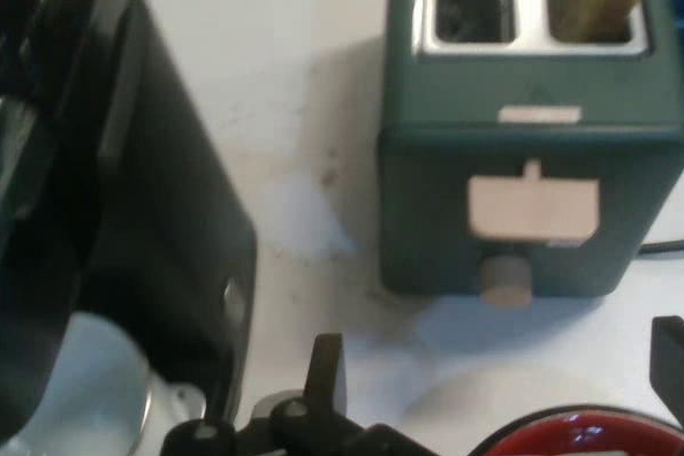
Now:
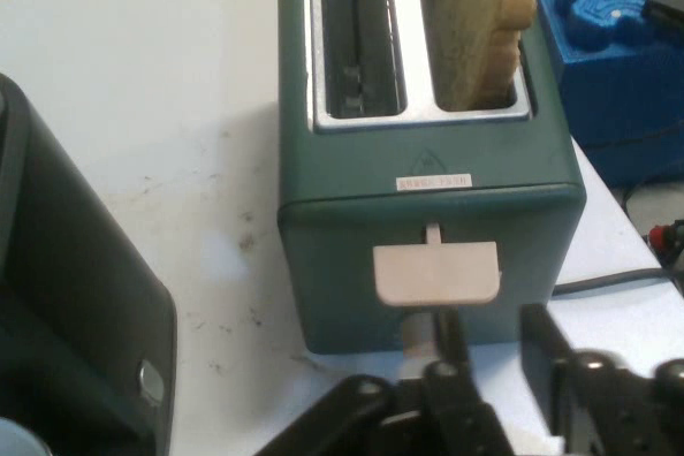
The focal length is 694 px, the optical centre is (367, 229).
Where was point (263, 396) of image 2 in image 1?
[336, 326]
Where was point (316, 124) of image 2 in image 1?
[421, 50]
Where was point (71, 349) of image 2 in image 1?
[170, 252]
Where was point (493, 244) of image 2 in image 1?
[594, 183]
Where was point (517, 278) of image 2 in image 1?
[611, 226]
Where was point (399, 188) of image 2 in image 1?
[503, 117]
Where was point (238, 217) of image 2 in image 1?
[322, 152]
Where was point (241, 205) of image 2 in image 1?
[325, 141]
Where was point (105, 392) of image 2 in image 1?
[194, 300]
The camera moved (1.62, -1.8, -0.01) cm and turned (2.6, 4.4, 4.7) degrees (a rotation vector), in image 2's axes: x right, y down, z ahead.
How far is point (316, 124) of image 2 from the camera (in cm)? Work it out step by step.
In image 1: (421, 50)
Lens distortion: small
Corrected for the turn = (421, 50) rotated by (-2.6, -4.4, -4.7) degrees = (354, 82)
Disparity in y = 82 - 124 = -42 px
Pixels from centre = 82 - 229 = -147 px
Depth = (focal length * move down - pixels from centre * move ahead) / disparity = (694 * (-1.8) - (-147) * (-0.01)) / (-42) = (-1249.2 - 1.47) / (-42) = -1250.67 / (-42) = 29.8 cm
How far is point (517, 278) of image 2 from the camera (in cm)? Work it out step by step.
In image 1: (611, 226)
Lens distortion: small
Corrected for the turn = (611, 226) rotated by (-2.6, -4.4, -4.7) degrees = (553, 240)
Disparity in y = 240 - 278 = -38 px
Pixels from centre = 240 - 229 = 11 px
Depth = (focal length * move down - pixels from centre * move ahead) / disparity = (694 * (-1.8) - 11 * (-0.01)) / (-38) = (-1249.2 - (-0.11)) / (-38) = -1249.09 / (-38) = 32.9 cm
